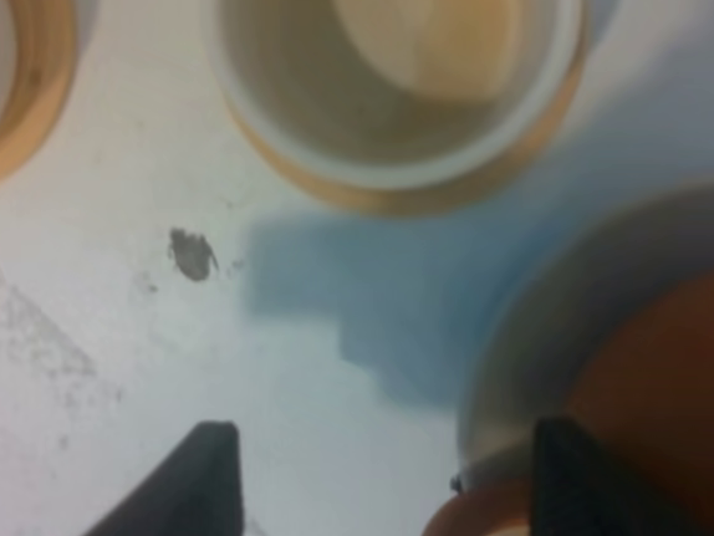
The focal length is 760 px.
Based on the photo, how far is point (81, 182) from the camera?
15.5cm

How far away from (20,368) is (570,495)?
0.12 metres

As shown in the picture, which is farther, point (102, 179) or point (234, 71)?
point (102, 179)

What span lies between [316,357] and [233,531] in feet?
0.18

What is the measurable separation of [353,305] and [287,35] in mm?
55

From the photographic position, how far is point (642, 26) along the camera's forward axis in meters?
0.14

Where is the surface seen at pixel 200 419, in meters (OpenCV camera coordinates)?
(-0.034, 0.033, 0.167)

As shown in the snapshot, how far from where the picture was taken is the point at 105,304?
161 millimetres

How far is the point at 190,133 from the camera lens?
151 mm

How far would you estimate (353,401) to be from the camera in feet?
0.54

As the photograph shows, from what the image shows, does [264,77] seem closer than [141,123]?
Yes

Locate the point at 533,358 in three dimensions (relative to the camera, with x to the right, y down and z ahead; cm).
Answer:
(3.7, 1.9, 15.8)

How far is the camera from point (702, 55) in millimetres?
143

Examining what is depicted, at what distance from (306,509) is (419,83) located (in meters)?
0.10

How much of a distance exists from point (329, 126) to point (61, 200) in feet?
0.20

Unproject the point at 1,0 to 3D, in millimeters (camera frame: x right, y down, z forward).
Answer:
(-64, -49, 139)

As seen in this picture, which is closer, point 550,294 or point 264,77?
point 264,77

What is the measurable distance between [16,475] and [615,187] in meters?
0.14

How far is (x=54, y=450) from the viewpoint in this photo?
17.1cm

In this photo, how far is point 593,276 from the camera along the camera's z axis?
15.3 cm

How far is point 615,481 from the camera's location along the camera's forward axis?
0.312 feet
